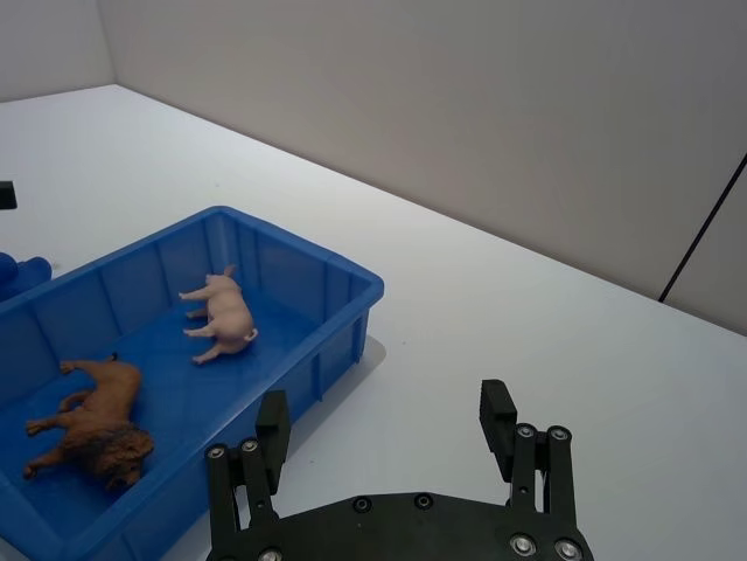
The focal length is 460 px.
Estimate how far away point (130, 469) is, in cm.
26.0
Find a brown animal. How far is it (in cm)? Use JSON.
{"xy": [95, 422], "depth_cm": 26.7}
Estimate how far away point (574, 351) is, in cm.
39.1
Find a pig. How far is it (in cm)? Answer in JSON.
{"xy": [223, 309], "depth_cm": 35.5}
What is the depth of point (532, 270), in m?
0.48
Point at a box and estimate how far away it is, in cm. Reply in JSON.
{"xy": [305, 248], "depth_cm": 36.0}
